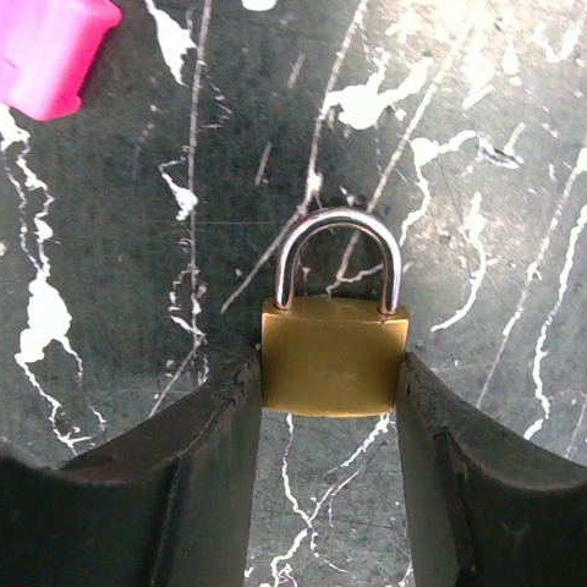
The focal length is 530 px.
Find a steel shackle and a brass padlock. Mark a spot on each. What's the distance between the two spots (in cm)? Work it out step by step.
Steel shackle: at (330, 217), depth ≈ 12.6 cm
Brass padlock: at (330, 336), depth ≈ 13.1 cm
Difference across the image ≈ 2.9 cm
Depth difference = 13.1 − 12.6 = 0.5 cm
Total distance = √(difference across the image² + depth difference²) = √(2.9² + 0.5²) = 2.9 cm
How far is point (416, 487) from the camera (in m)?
0.099
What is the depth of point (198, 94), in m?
0.114
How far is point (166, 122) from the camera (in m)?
0.116
